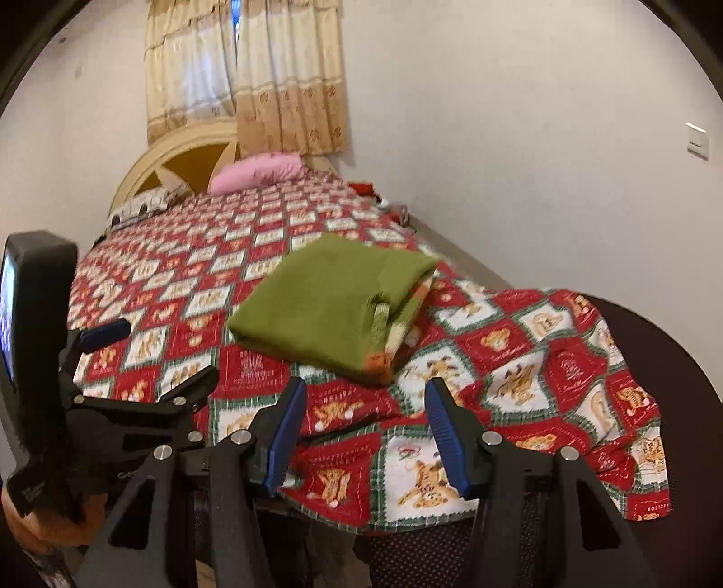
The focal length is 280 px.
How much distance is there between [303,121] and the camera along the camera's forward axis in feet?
5.28

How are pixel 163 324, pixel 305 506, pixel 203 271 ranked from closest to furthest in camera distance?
pixel 305 506 < pixel 163 324 < pixel 203 271

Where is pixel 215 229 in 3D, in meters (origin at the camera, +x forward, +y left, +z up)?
(0.811, 0.500, 0.274)

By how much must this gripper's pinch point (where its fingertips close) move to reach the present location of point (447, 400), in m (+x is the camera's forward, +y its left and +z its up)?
(-0.027, -0.032, 0.001)

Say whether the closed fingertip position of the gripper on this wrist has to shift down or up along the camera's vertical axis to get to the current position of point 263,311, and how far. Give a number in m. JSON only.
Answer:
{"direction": "up", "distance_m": 0.036}

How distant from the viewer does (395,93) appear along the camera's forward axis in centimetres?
169.9

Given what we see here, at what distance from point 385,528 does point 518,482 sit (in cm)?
15.1

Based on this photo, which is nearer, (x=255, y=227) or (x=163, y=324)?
(x=163, y=324)

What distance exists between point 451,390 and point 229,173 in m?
1.61

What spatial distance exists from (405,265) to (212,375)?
0.30 meters

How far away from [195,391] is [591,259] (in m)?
1.23

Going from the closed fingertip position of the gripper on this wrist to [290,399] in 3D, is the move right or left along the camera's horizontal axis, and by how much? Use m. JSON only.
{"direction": "left", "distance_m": 0.030}

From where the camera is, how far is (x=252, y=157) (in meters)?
1.56

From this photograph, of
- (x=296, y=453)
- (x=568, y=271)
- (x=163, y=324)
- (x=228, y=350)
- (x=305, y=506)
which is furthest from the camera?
(x=568, y=271)

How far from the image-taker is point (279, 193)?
1.16 m

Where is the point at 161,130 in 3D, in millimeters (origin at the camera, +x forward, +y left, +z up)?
(1293, 1486, 1318)

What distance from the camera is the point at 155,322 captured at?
394mm

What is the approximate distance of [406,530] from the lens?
153 millimetres

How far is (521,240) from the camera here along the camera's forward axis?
1.19m

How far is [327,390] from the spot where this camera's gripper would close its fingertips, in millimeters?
167

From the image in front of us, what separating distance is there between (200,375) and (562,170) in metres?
1.27

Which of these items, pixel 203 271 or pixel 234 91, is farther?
pixel 234 91

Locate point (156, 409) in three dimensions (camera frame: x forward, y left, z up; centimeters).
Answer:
(10.9, 10.9, -5.1)

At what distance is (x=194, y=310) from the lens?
1.369ft

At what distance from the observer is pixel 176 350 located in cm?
33.5

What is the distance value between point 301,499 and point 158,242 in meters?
1.02

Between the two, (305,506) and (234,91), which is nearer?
(305,506)
